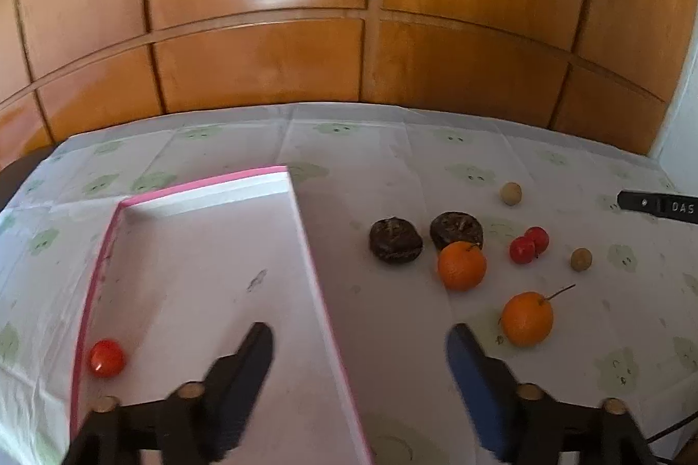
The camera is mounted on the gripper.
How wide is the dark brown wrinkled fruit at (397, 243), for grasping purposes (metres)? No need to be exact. About 0.04 metres.
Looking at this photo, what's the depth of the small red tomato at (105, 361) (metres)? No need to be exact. About 0.15 metres.
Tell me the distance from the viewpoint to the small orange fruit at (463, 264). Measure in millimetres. About 230 millimetres.
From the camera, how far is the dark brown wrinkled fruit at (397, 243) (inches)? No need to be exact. About 10 inches.
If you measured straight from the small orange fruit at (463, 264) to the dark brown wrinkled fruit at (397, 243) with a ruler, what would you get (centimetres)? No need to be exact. About 6 centimetres.
